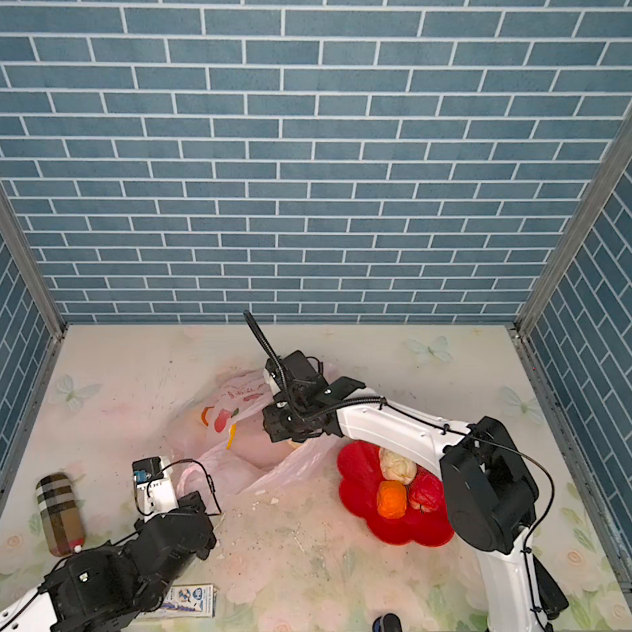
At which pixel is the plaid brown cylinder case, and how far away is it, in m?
(55, 492), 0.912 m
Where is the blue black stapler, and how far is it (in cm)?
(387, 627), 75.4 cm
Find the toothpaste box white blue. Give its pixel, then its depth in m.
(187, 600), 0.811 m
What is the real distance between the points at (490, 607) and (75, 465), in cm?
77.5
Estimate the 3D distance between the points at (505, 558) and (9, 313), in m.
1.029
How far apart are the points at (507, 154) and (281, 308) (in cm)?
58.0
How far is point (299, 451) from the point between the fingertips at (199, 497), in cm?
17.8
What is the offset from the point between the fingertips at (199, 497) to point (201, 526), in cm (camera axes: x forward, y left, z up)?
-18.8, -3.0, 1.5
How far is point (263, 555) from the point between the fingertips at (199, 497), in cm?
19.9
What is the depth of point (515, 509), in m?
0.551
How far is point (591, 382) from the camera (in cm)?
102.6
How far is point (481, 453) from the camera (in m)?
0.584
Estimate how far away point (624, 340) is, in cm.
92.9
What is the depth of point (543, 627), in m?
0.643
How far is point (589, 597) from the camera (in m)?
0.831
